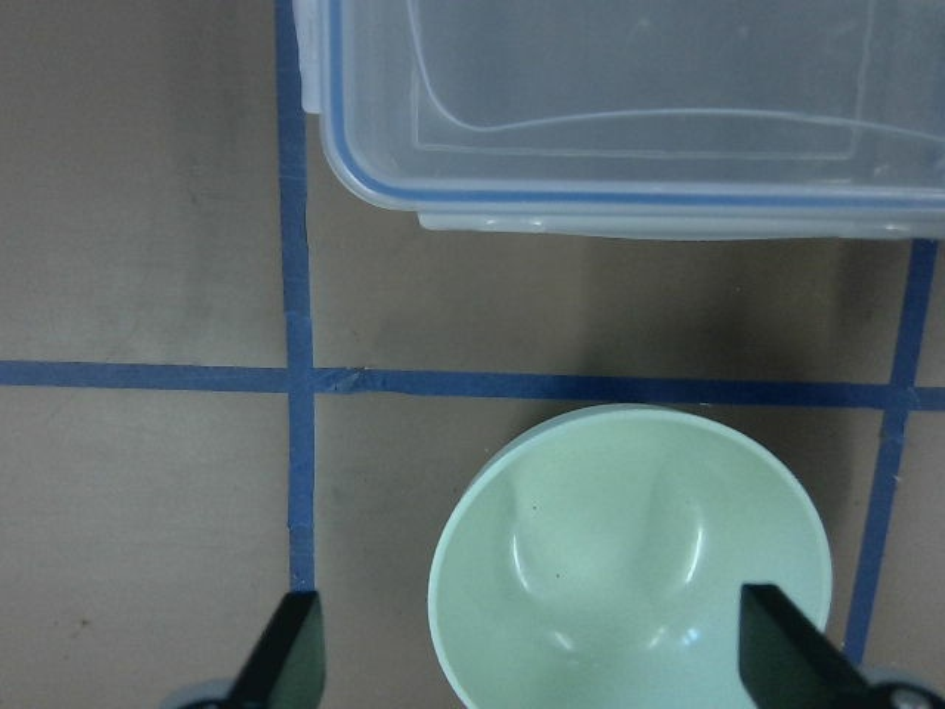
* **jaw tips to the green bowl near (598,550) forward along the gripper's axis:** 12 centimetres
* **sideways offset of the green bowl from fingertips:** 4 centimetres to the right
